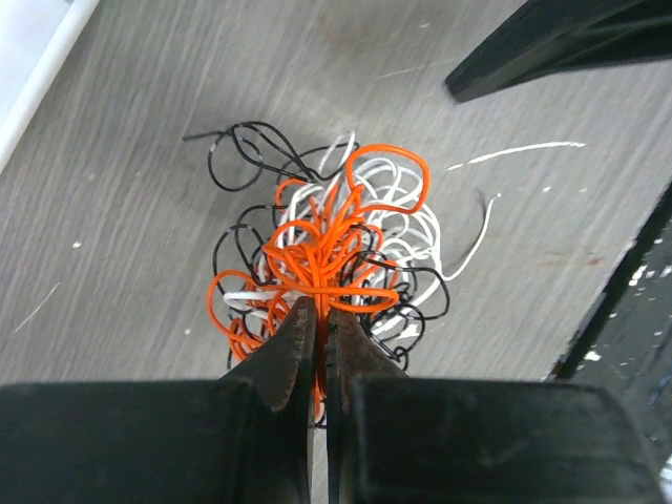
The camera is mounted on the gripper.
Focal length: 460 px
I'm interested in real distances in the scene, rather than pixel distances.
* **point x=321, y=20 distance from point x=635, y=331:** 268mm
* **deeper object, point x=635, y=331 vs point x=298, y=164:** point x=635, y=331
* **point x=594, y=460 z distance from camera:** 31mm
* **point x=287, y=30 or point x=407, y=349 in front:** point x=287, y=30
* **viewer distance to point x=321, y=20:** 222mm
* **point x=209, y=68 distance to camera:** 220mm
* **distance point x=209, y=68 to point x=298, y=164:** 63mm
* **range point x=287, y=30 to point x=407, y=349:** 186mm
